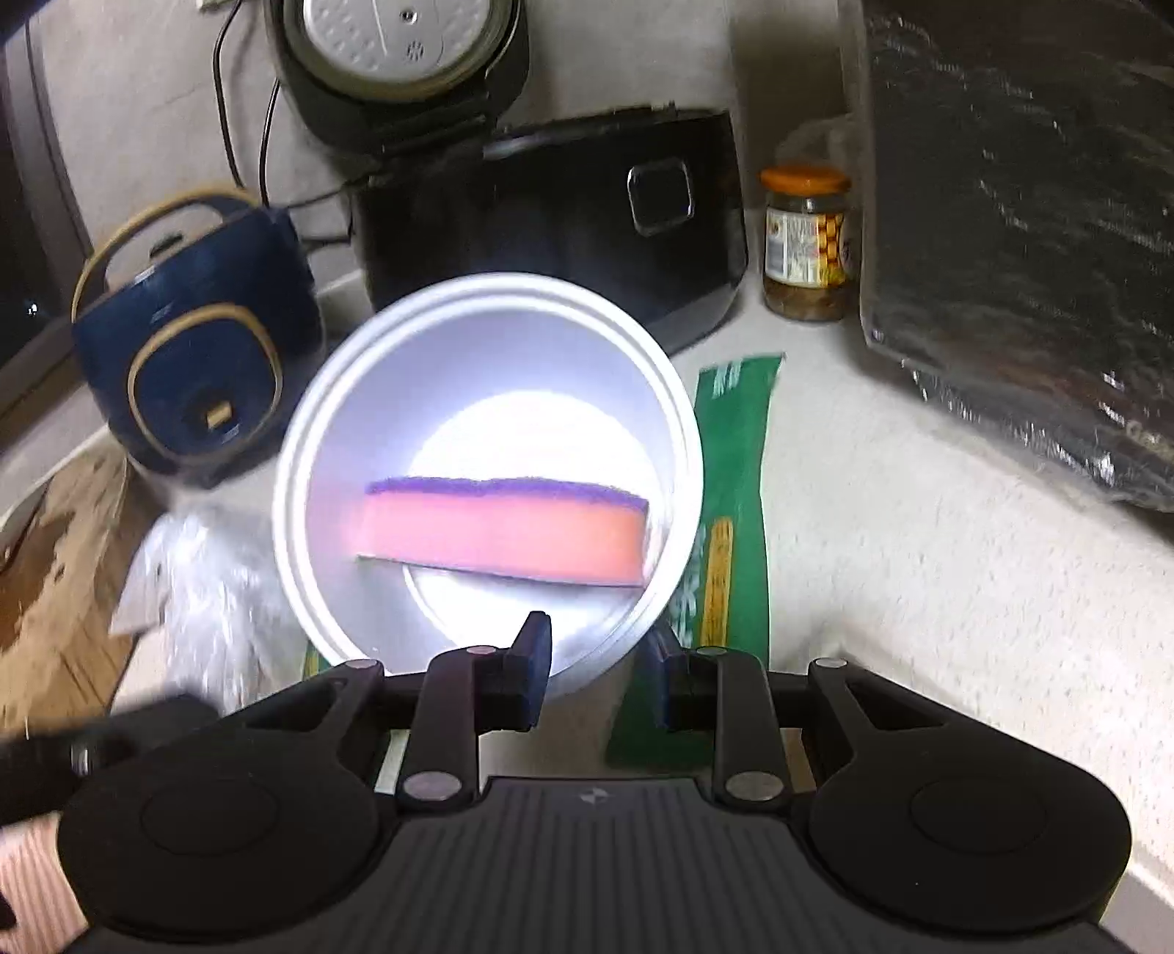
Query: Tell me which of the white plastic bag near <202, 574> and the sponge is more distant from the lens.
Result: white plastic bag
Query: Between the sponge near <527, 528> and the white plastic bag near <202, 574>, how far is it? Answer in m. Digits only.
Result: 0.167
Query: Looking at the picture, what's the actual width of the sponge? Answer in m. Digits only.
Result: 0.027
